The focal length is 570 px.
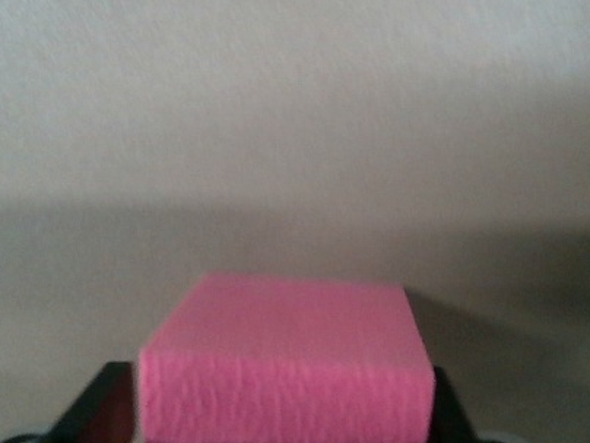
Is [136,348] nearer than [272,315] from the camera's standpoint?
No

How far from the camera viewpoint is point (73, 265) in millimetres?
173

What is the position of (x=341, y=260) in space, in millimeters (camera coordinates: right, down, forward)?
(14, 11, 168)

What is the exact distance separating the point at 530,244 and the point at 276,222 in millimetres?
74

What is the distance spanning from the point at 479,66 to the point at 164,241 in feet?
0.342

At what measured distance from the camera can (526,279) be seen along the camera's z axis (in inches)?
6.50

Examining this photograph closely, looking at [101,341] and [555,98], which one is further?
[101,341]

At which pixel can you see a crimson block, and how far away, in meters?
(284,410), 0.114 meters

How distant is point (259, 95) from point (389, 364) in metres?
0.084

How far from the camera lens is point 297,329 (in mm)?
129

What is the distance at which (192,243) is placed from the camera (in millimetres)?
170

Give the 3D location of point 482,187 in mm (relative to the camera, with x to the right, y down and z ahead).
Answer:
(54, -10, 161)

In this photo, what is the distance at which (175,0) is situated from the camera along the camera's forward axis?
0.516 feet

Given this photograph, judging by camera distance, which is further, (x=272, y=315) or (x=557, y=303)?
(x=557, y=303)

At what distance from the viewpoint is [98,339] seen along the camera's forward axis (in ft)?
0.579

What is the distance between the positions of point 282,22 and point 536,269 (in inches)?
4.03

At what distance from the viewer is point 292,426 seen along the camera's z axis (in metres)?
0.114

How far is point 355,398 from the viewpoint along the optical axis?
0.116 meters
